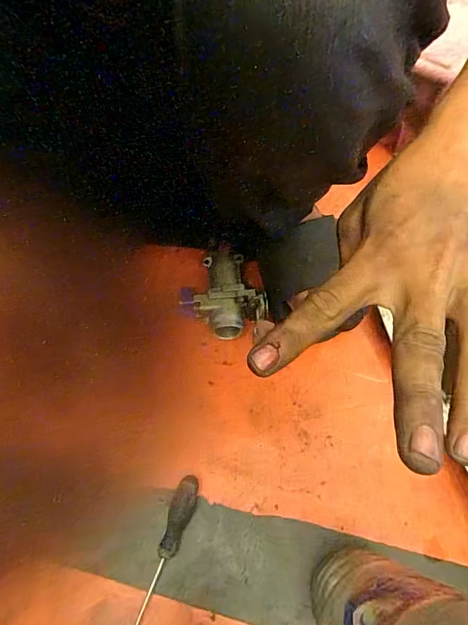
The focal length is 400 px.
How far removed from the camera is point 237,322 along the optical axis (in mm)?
492

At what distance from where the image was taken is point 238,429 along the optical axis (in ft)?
1.591

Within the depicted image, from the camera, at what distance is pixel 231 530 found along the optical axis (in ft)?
1.445

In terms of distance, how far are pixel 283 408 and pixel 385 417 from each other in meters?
0.119

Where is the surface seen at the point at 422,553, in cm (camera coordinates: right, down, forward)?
(19.1, 24.4, 42.4)

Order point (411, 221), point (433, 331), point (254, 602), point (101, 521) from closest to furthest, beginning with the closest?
point (433, 331)
point (411, 221)
point (254, 602)
point (101, 521)

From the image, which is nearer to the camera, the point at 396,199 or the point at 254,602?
the point at 396,199

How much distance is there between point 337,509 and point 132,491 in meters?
0.229

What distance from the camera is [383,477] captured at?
458 millimetres

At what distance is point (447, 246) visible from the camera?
0.608 feet

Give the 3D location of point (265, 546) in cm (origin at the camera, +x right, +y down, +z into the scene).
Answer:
(3.2, 24.5, 43.5)

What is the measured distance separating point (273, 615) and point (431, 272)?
39.0cm

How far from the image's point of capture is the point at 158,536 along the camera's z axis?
43.4cm

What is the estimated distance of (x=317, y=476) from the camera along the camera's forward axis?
45.7cm

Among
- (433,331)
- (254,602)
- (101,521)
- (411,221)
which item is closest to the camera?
(433,331)

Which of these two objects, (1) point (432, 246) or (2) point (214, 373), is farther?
(2) point (214, 373)

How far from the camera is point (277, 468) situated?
0.462m

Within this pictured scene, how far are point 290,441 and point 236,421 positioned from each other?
67 mm

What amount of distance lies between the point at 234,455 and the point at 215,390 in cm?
8.1

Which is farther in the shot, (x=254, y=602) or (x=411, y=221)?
(x=254, y=602)

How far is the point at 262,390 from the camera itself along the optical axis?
49.9cm

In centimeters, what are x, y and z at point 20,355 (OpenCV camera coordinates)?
(-21.4, 4.2, 40.0)

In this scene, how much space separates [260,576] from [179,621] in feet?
0.293
